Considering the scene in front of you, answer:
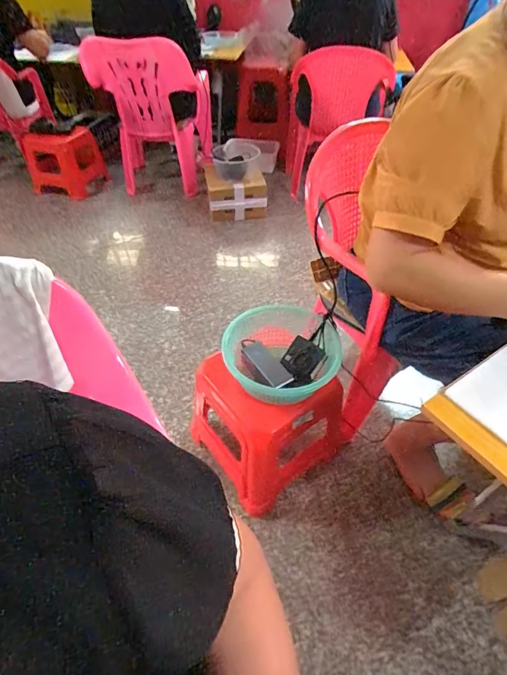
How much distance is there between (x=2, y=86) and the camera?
173.1 centimetres

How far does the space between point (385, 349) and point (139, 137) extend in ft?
6.203

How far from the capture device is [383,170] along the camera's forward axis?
2.035 ft

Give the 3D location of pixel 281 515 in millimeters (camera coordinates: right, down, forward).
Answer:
(67, 422, 932)

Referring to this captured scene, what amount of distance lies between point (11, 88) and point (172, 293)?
1.259 m

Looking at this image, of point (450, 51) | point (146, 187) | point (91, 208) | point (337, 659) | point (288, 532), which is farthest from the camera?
point (146, 187)

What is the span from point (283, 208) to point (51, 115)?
142.3 centimetres

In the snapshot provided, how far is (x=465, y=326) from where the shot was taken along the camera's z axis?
70.9cm

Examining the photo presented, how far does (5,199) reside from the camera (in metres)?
1.920

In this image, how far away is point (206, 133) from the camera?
2.235 metres

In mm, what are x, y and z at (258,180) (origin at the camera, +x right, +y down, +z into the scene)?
(25, -796, 1996)

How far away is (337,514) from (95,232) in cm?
161.4

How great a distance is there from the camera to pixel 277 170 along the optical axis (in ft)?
8.420

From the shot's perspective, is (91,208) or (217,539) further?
(91,208)

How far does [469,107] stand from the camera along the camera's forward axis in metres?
0.545

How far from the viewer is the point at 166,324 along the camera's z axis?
54.86 inches

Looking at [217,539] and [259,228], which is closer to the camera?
[217,539]

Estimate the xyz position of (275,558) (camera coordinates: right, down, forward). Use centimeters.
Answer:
(4.8, 48.8, 86.6)

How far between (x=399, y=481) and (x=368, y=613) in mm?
303

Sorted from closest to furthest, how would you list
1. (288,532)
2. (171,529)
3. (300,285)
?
1. (171,529)
2. (288,532)
3. (300,285)

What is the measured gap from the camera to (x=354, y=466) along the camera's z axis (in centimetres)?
101.3

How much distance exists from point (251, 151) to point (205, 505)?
2.038 metres

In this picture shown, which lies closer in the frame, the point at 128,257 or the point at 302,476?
the point at 302,476
